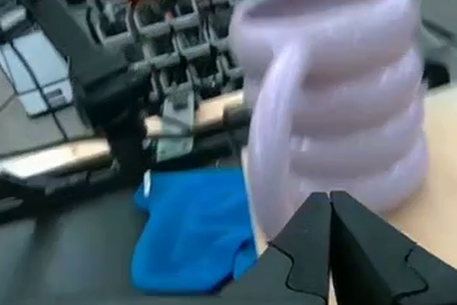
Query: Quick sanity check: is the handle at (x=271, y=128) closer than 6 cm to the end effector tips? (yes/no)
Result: yes
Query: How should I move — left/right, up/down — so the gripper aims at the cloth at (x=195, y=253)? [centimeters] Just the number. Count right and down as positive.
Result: [-9.8, 19.2]
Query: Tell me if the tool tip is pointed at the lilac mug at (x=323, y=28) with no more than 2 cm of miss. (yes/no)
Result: no
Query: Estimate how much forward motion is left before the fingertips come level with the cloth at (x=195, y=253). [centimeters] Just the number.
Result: 24.0
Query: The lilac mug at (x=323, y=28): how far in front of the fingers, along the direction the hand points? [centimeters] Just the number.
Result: 6.3
